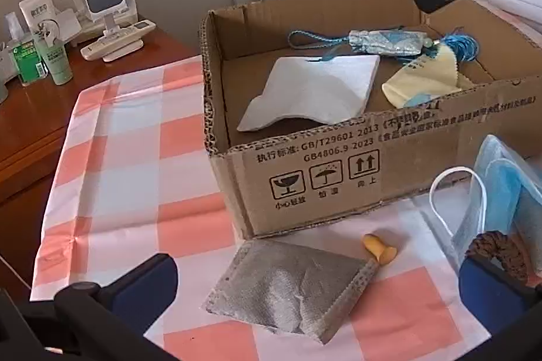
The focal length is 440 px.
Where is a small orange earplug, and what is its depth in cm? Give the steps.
Location: (380, 249)
Opposite edges: (366, 234), (392, 260)
Size in the image = √((392 − 366)² + (260 − 234)²) = 37 px
Real size ≈ 2.3 cm
Distance = focal length × real size ÷ size in the image = 440 × 2.3 ÷ 37 = 27.4 cm
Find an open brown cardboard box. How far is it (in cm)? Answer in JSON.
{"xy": [323, 172], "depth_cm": 26.4}
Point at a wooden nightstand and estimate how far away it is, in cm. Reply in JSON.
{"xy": [24, 119], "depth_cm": 55.2}
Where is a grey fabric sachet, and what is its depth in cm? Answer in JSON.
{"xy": [291, 292], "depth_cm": 23.4}
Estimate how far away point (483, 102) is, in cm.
26.3
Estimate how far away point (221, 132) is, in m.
0.29
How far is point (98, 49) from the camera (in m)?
0.64
